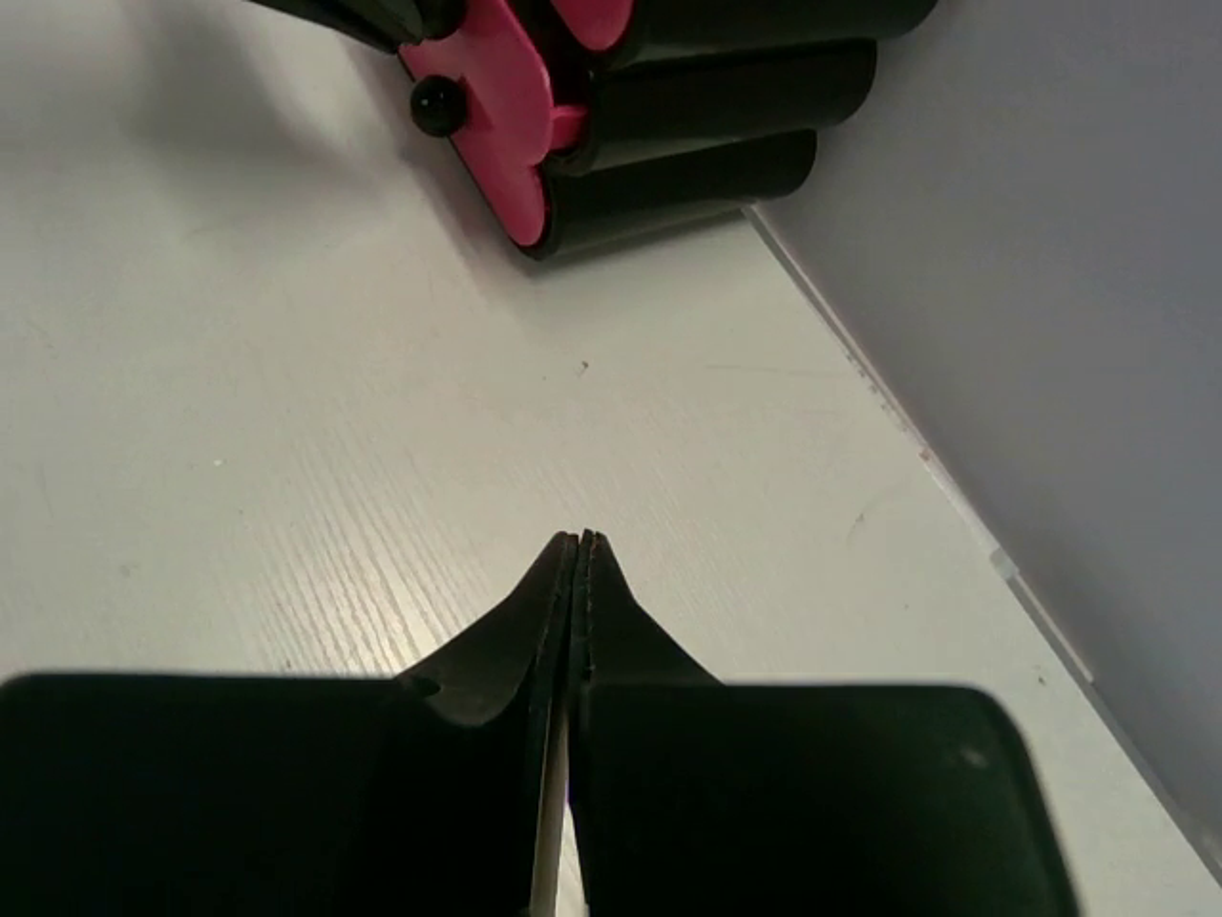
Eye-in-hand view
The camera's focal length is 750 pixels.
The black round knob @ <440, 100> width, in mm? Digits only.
28
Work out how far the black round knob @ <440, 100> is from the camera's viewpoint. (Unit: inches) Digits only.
14.7
